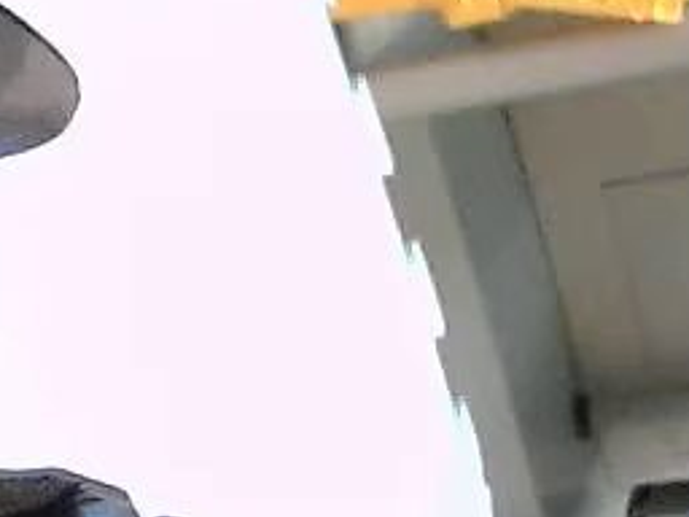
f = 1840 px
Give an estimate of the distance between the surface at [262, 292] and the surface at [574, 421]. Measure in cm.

209.7 centimetres

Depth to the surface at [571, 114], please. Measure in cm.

251.8 centimetres

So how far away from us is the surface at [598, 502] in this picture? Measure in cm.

256.0 centimetres

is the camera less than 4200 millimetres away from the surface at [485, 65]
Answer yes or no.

Yes

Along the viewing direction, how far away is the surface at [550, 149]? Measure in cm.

254.3 centimetres

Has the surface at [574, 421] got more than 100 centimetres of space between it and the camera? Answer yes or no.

Yes

